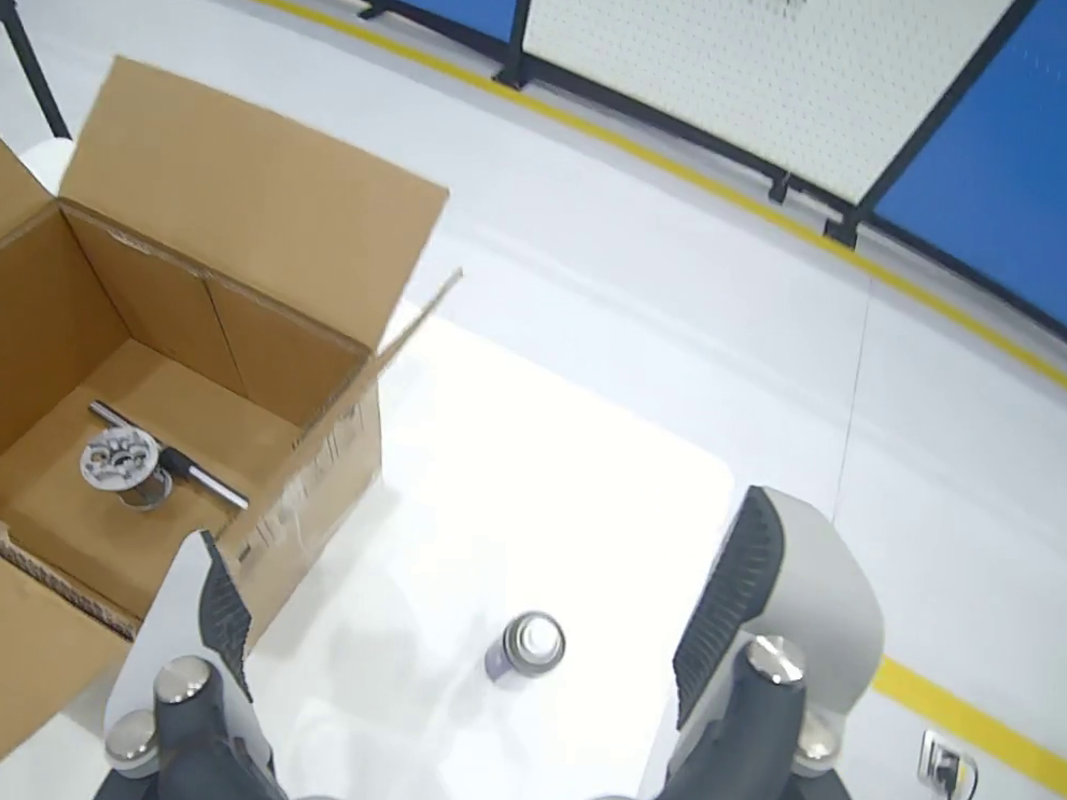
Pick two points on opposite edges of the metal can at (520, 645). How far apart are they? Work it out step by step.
Physical size ≈ 4.2 cm
Endpoints: (509, 622), (537, 677)
Size in pixels = √((537 − 509)² + (677 − 622)²) = 62 px
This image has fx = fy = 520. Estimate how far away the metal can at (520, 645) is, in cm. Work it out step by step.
Depth = focal length × physical size ÷ size in pixels = 520 × 4.2 ÷ 62 = 35.2 cm
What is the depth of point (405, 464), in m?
0.505
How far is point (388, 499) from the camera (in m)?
0.488
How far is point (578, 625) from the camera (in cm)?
45.9
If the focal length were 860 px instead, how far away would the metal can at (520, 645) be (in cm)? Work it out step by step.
Depth = focal length × physical size ÷ size in pixels = 860 × 4.2 ÷ 62 = 58.3 cm
